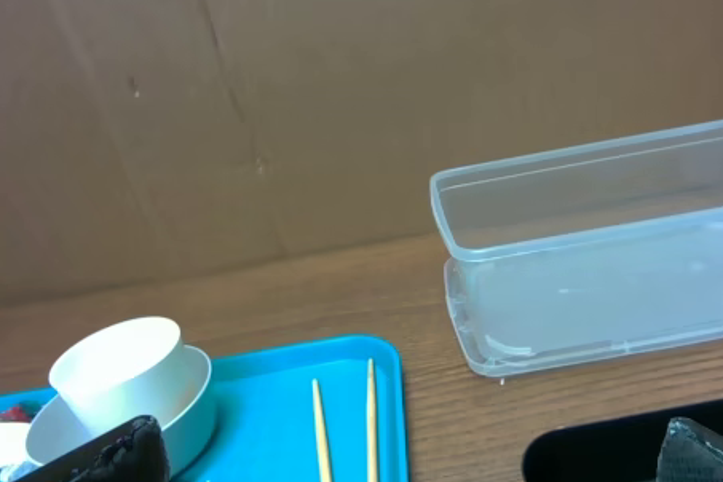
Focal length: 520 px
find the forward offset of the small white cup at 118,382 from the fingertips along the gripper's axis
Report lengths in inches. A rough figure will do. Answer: 7 inches
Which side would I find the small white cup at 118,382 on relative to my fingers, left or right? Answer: left
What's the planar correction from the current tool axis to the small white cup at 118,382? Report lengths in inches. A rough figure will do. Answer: left by 7 inches, down by 5 inches
